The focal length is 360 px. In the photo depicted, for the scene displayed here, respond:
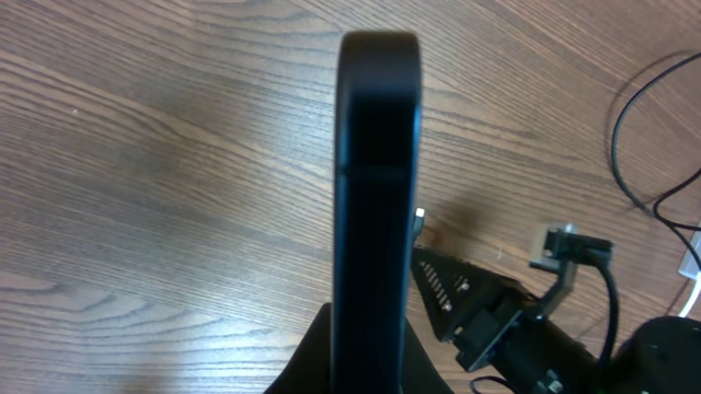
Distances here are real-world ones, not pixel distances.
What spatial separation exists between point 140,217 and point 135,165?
1.70 inches

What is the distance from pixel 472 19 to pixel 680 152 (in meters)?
0.344

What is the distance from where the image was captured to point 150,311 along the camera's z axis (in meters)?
0.314

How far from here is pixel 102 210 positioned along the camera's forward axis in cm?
28.7

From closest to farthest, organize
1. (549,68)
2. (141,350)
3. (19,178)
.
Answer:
(19,178) < (141,350) < (549,68)

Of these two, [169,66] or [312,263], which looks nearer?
[169,66]

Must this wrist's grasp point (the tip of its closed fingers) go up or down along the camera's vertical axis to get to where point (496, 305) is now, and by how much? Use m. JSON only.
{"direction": "down", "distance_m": 0.044}

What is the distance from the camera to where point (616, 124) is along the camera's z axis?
39.8 centimetres

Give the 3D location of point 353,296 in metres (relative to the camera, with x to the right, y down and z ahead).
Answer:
(0.000, 0.015, 0.054)

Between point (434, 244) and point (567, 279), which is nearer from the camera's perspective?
point (567, 279)

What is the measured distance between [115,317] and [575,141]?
0.498m

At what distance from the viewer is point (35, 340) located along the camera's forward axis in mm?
294

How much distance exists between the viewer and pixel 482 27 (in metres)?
0.342

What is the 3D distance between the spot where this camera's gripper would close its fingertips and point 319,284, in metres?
0.265

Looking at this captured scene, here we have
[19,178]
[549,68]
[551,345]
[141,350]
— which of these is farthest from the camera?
[549,68]

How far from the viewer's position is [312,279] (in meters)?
0.350

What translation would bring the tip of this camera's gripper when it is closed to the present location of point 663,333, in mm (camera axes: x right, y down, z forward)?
(162, 37, 87)

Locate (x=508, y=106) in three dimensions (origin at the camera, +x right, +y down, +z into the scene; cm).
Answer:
(16.3, -9.4, 36.8)

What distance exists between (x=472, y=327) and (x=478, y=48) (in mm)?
258

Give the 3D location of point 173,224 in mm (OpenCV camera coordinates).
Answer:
(-153, 24, 304)

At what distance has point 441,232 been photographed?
1.240 feet

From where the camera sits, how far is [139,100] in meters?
0.277

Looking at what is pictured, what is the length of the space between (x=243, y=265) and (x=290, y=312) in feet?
0.225

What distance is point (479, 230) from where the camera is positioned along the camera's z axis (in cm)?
39.1

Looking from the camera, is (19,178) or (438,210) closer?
(19,178)

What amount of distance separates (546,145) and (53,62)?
45.4 centimetres

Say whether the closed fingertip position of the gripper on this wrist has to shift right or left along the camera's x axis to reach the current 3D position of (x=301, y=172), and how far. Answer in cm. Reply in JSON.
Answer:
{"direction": "left", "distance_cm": 4.4}
